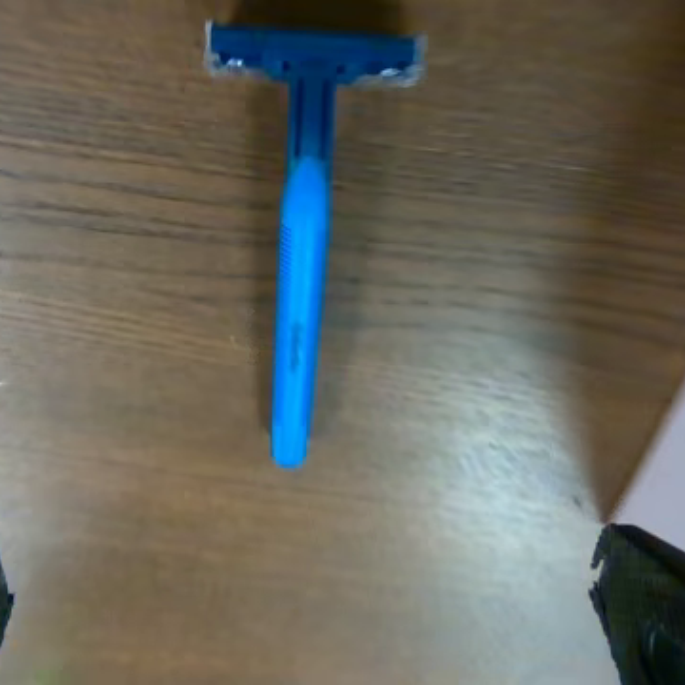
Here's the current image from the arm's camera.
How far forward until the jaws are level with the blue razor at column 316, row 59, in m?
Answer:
0.062
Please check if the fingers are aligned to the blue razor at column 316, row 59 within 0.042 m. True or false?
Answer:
False.
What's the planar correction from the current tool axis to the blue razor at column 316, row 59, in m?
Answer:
right by 0.002, up by 0.069
